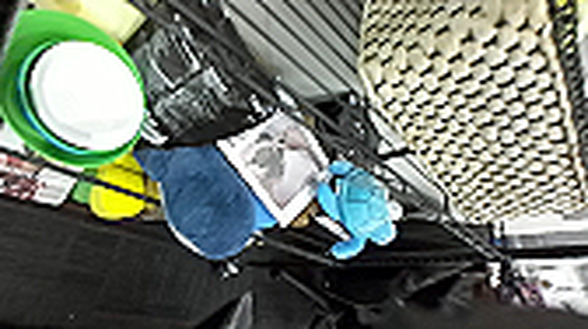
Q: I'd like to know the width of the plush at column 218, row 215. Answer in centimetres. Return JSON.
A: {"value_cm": 13.3}
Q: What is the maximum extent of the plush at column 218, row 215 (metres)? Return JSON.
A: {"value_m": 0.235}
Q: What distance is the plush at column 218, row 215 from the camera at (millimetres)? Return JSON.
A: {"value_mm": 547}
